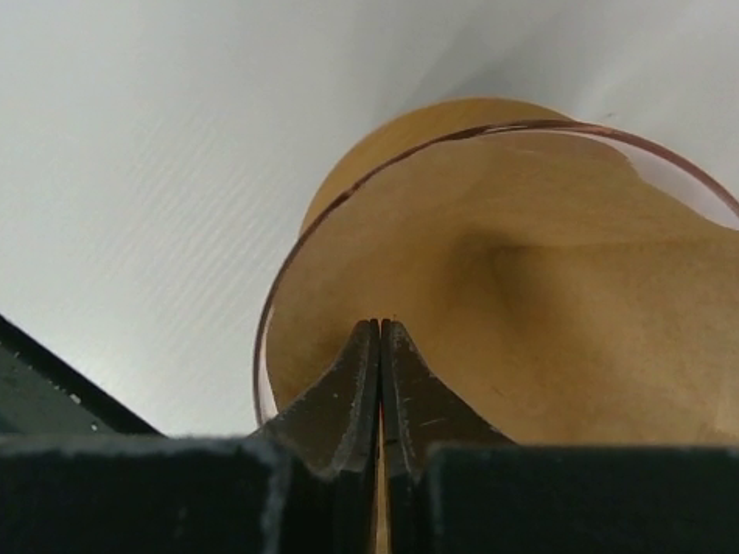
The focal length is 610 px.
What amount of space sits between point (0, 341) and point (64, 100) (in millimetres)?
149

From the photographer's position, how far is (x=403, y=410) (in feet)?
0.292

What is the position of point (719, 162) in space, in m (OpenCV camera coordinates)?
(0.189, -0.062, 0.321)

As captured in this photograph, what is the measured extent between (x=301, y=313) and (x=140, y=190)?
23.7 centimetres

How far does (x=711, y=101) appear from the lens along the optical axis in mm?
311

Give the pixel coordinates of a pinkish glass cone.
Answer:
(259, 352)

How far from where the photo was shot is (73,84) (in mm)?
321

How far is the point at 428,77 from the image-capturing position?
1.028 ft

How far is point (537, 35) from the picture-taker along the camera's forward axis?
0.305 metres

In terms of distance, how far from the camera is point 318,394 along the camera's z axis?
96 mm

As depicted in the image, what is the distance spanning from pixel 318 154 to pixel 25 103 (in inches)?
6.24

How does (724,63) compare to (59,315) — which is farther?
(59,315)

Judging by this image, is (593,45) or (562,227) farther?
(593,45)

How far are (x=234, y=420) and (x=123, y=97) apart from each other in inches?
7.76

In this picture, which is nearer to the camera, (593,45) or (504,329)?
(504,329)

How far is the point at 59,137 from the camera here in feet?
1.081

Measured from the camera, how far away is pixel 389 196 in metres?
0.131

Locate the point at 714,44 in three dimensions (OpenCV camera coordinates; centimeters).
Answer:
(17.8, -12.0, 30.3)

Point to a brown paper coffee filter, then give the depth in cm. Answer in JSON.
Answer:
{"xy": [581, 305], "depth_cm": 16.0}
